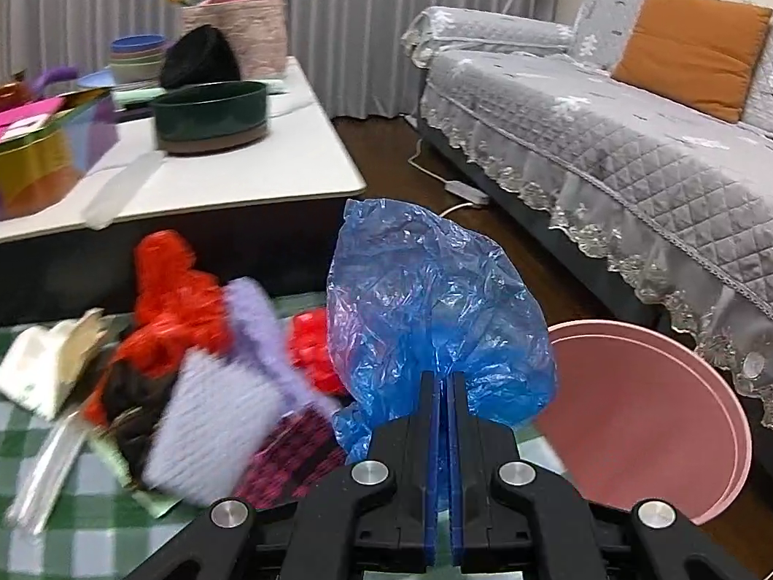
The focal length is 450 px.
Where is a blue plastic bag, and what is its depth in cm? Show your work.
Location: (421, 292)
Edge pixels: (328, 336), (530, 293)
Size in the image = √((530 - 328)² + (336 - 293)²) = 207 px
Real size ≈ 6.8 cm
Distance from the camera = focal length · real size / size in the image = 450 · 6.8 / 207 = 14.8 cm
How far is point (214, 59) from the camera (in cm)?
61.0
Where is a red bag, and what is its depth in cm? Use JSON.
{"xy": [179, 314], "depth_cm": 26.4}
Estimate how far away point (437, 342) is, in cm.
13.4
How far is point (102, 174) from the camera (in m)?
0.364
